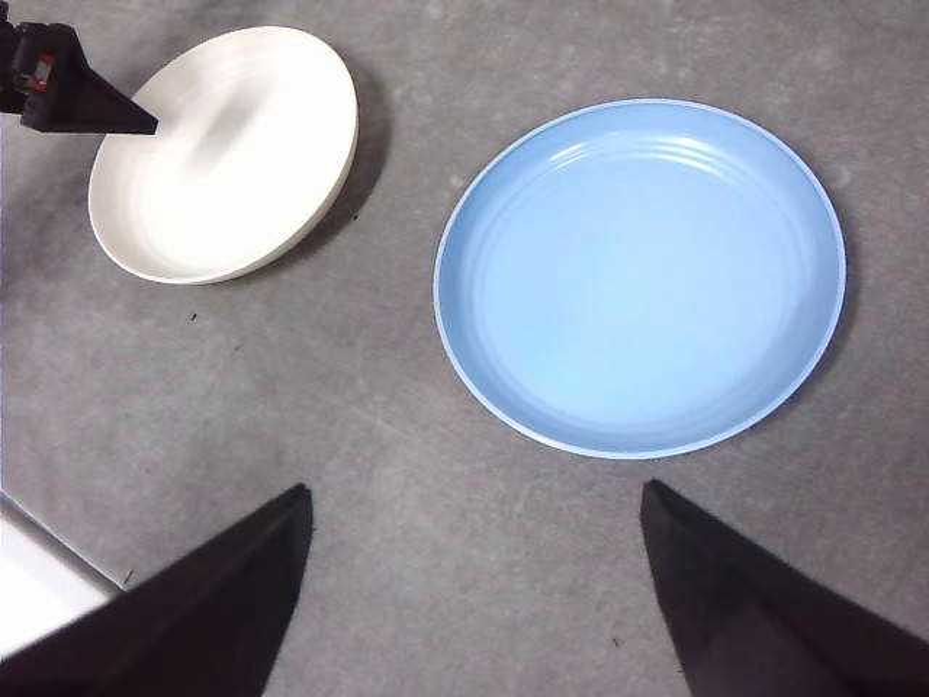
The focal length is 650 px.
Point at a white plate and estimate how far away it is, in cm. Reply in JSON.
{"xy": [219, 161], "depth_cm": 46.0}
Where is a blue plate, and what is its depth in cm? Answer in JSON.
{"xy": [639, 275], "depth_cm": 34.6}
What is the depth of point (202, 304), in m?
0.426
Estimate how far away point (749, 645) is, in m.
0.083
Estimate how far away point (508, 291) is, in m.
0.361
